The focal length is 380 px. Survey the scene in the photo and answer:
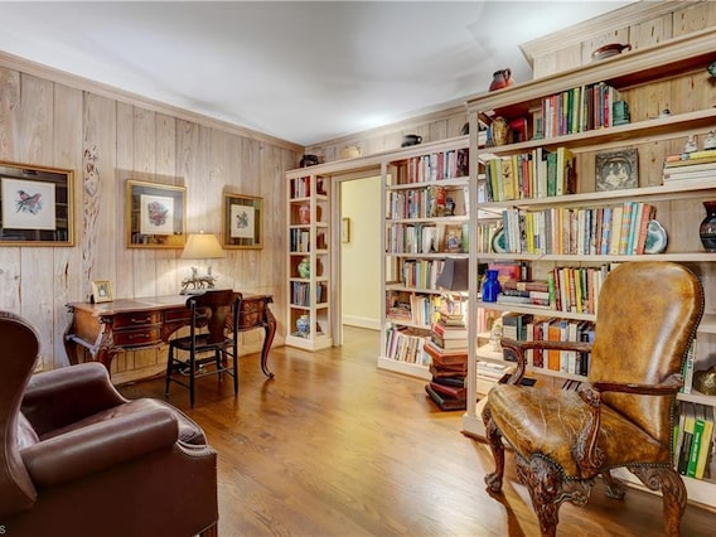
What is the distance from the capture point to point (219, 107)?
3636 mm

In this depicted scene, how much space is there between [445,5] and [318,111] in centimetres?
180

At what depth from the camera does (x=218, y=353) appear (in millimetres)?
3421

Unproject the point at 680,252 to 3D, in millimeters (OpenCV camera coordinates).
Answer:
(1688, -82, 2013)

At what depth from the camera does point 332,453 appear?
223 centimetres

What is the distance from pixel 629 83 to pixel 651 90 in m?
0.12

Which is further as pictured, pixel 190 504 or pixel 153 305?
pixel 153 305

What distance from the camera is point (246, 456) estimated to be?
7.16 feet

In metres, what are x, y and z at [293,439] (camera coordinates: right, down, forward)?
(-0.41, 1.07, 2.39)

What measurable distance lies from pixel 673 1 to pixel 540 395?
2197mm

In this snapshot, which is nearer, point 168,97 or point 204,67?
point 204,67

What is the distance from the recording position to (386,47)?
8.46 ft

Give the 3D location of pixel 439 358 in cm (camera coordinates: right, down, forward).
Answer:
(64, 71, 303)

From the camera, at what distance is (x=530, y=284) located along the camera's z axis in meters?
2.34

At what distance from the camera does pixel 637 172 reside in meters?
2.12

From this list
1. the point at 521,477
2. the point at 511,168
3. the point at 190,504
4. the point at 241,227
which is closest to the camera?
the point at 190,504

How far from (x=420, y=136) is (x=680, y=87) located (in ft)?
7.16

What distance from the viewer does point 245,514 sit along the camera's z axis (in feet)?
5.61

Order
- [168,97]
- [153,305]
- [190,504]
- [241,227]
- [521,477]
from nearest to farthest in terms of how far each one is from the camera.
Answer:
[190,504], [521,477], [153,305], [168,97], [241,227]

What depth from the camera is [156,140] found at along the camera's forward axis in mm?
3515

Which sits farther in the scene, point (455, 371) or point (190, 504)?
point (455, 371)

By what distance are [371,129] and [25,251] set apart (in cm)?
331

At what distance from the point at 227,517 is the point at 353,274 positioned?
4.66 meters
